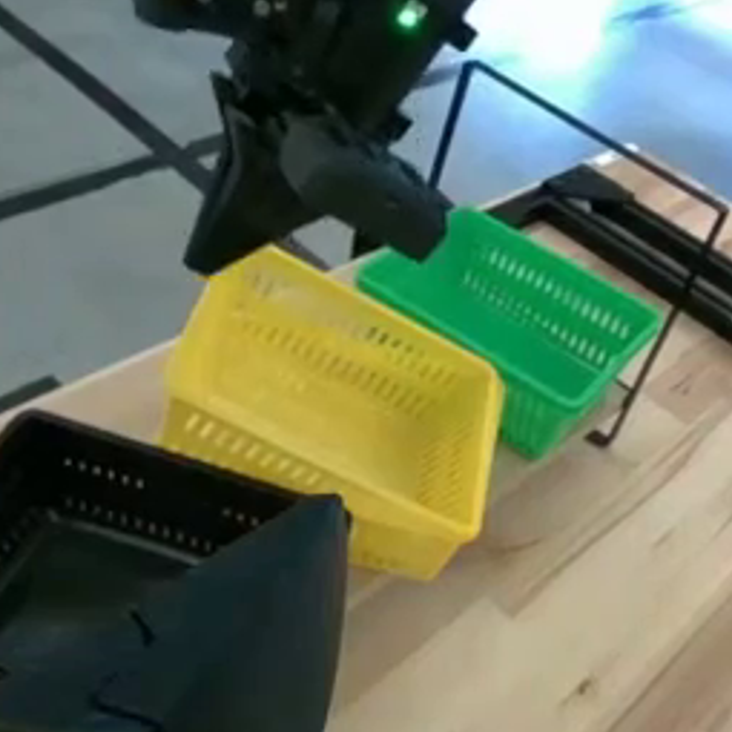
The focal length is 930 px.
Which one is deeper in the image, the yellow basket at 331,400 or the green basket at 509,299?
Options: the green basket | the yellow basket
Answer: the green basket
Whats the length of the yellow basket at 331,400
Options: 337mm | 164mm
Answer: 164mm
How far is the black basket at 81,515 from where the picture was taken?
Options: 644mm | 435mm
Answer: 435mm
